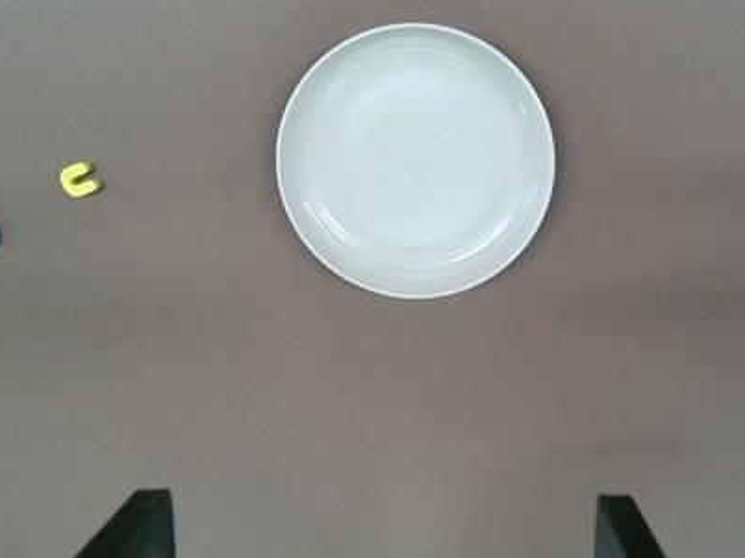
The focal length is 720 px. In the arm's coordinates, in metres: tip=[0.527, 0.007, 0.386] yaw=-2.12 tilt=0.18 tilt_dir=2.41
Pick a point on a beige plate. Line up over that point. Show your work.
Beige plate: pixel (417, 160)
Going straight down, the gripper lands at: (434, 181)
Gap right in the image ≈ -0.012 m
Gap up in the image ≈ 0.016 m
Image right, in the arm's axes = (cos(yaw), sin(yaw)) = (cos(-2.12), sin(-2.12)) = (-0.522, -0.853)
Image up, in the arm's axes = (-sin(yaw), cos(yaw)) = (0.853, -0.522)
Move = gap right × image right + gap up × image up = -0.012 × (-0.522, -0.853) + 0.016 × (0.853, -0.522) = (0.020, 0.002) m
Goal = tip + move = (0.527, 0.007) + (0.020, 0.002) = (0.547, 0.009) m
Distance to move = √(0.020² + 0.002²) = 0.02010 m
Already lined up (within 0.02 m)? 0.02010 ≥ 0.02, so no
